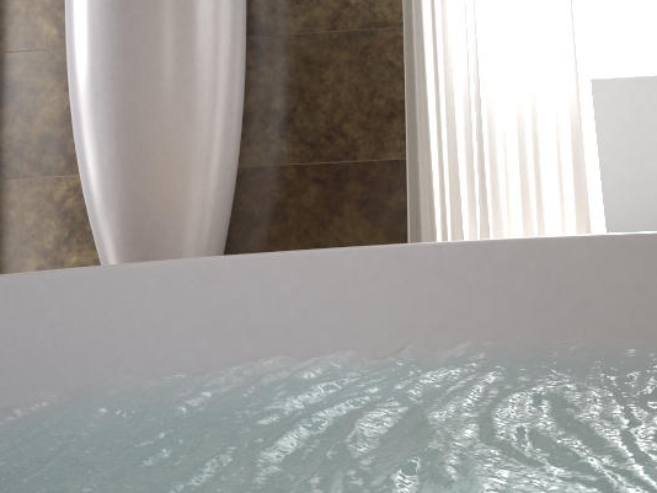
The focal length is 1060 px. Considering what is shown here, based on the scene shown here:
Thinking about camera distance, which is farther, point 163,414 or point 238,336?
point 238,336

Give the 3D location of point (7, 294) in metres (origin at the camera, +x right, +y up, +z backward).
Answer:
(-0.36, -0.05, -1.27)

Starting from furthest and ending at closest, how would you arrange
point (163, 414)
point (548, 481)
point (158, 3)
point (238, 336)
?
point (158, 3)
point (238, 336)
point (163, 414)
point (548, 481)

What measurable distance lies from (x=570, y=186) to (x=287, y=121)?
78cm

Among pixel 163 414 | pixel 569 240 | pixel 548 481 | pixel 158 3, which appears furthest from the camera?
pixel 158 3

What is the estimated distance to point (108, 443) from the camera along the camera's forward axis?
3.23 feet

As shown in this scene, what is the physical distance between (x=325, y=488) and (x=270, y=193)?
215 centimetres

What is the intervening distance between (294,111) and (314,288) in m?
1.55

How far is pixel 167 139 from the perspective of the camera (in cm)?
256

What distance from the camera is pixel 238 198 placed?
2.95 m

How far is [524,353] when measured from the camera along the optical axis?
4.45ft

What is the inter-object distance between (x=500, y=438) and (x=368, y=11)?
6.85ft

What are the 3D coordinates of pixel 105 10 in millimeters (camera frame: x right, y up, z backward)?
(-536, 561, -2536)

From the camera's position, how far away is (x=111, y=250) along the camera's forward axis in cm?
266

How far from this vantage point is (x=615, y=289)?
1412mm

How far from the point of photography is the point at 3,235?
122 inches

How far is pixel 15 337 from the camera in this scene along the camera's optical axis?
1.24 m

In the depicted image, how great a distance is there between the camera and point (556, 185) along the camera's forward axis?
2.73 meters

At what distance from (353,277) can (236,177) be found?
155 cm

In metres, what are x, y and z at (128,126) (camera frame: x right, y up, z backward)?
(-0.47, 0.29, -2.56)

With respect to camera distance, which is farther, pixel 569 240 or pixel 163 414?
pixel 569 240

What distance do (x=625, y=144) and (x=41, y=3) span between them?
3.17m

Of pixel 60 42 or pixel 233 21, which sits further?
pixel 60 42
